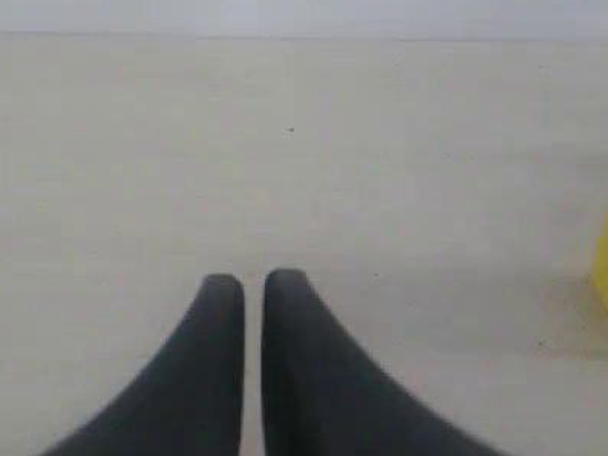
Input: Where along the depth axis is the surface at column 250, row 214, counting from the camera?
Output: 17.7 in.
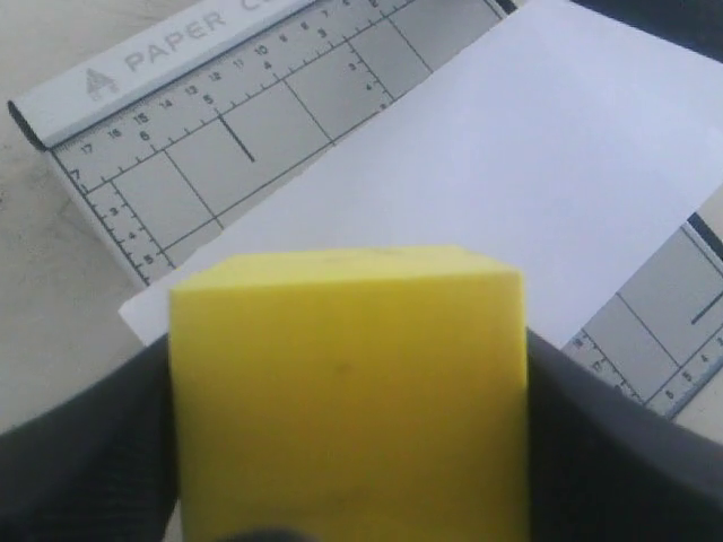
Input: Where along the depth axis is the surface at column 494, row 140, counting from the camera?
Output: 8.3 in.
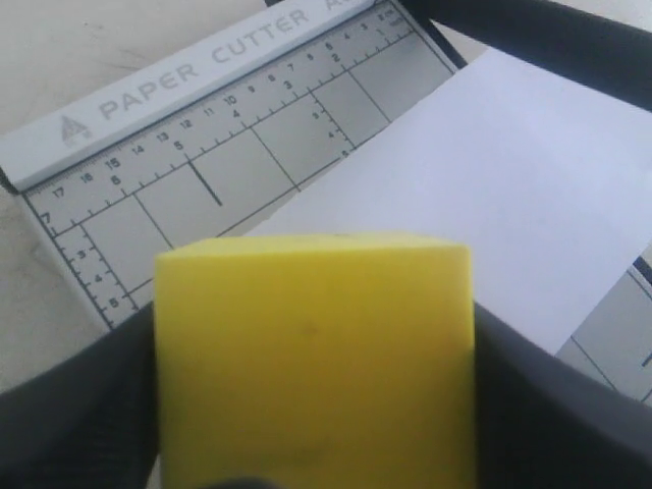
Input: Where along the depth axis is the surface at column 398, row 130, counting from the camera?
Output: 8.1 in.
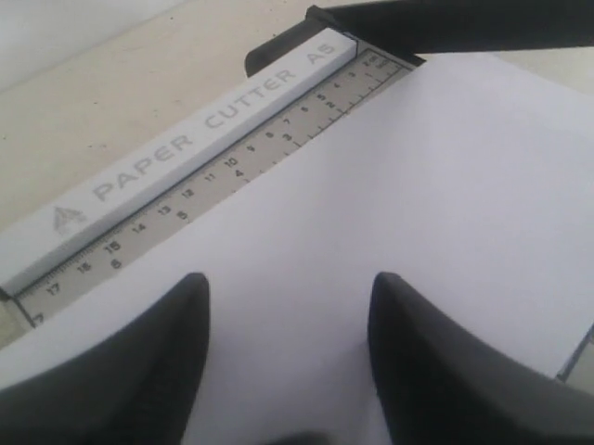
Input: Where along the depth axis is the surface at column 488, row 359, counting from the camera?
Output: 3.0 in.
